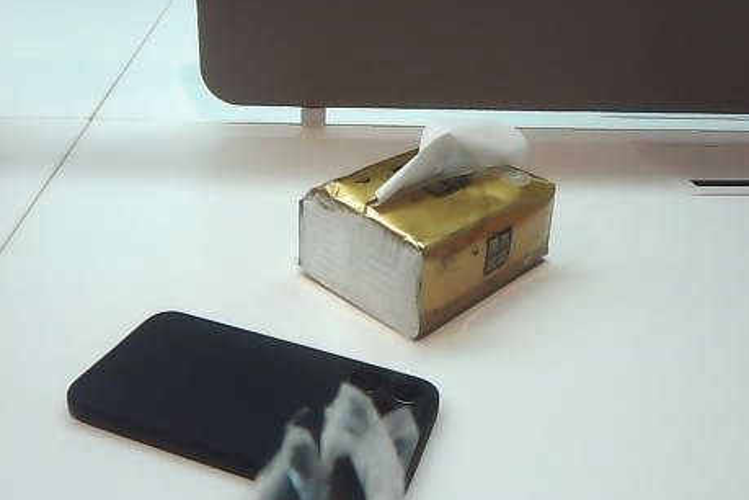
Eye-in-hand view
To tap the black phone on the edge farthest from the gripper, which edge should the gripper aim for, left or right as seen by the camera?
Left
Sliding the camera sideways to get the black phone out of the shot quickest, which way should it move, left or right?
Right
